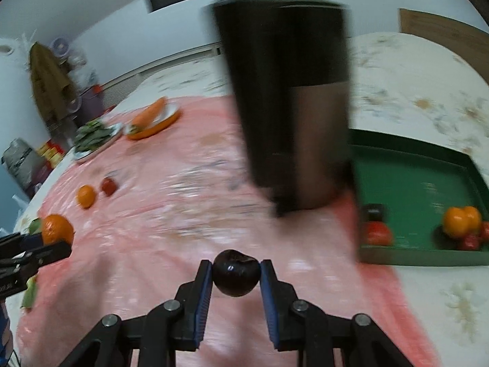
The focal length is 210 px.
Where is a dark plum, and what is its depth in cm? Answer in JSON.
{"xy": [236, 277], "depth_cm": 10.7}
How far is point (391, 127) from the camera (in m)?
0.315
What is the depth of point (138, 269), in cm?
21.3
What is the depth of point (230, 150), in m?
0.347
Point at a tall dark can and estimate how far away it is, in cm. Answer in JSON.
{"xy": [296, 112], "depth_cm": 15.9}
